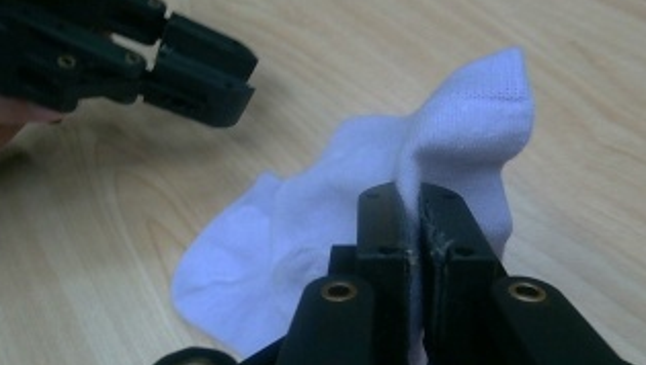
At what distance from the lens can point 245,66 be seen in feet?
0.679

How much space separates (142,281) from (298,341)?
0.161 metres

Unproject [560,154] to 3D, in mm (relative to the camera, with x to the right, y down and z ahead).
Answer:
(108, -13, 194)

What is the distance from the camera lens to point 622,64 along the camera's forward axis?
216 millimetres

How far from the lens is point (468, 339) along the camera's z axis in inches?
2.91

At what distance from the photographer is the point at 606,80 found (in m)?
0.212

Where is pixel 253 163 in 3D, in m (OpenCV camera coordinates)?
(-0.034, -0.009, 0.226)

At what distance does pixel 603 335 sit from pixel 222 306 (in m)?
0.146

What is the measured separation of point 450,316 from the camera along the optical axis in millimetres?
74

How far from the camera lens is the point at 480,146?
9.6cm

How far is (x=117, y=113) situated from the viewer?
26.5 centimetres

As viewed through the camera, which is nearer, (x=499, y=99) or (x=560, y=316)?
(x=560, y=316)

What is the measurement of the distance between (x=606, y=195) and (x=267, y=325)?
15.0 cm

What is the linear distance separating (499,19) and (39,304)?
0.272 metres

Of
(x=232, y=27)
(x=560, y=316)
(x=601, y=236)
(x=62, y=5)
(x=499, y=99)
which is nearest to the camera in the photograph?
(x=560, y=316)

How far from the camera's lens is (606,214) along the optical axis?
0.572 ft

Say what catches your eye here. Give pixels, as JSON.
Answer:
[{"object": "pale sock", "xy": [323, 201]}]
